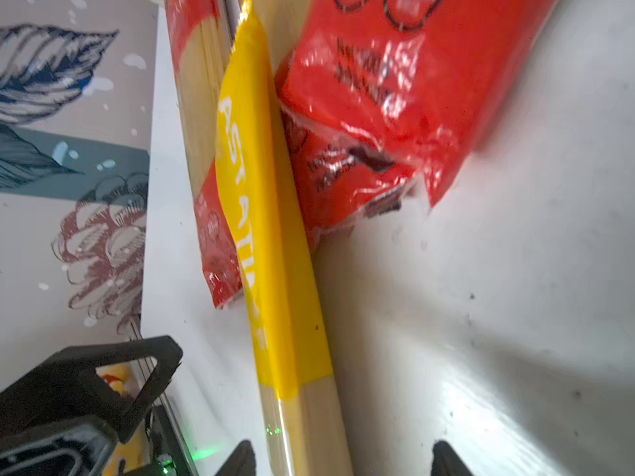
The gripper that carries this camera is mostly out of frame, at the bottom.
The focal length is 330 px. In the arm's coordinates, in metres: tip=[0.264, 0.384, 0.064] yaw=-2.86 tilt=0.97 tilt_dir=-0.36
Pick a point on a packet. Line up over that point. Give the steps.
Packet: at (313, 463)
Where the gripper would land: (437, 412)
Offset right in the picture ≈ -0.036 m
Offset up in the picture ≈ -0.020 m
Picture right, in the arm's axes = (cos(yaw), sin(yaw)) = (cos(-2.86), sin(-2.86)) = (-0.961, -0.278)
Picture up, in the arm's axes = (-sin(yaw), cos(yaw)) = (0.278, -0.961)
Move = offset right × picture right + offset up × picture up = -0.036 × (-0.961, -0.278) + (-0.020) × (0.278, -0.961) = (0.029, 0.029) m
New position = tip + move = (0.264, 0.384) + (0.029, 0.029) = (0.293, 0.413) m
Length of the move = √(0.029² + 0.029²) = 0.041 m
Lined up already (within 0.02 m)? 0.041 ≥ 0.02, so no
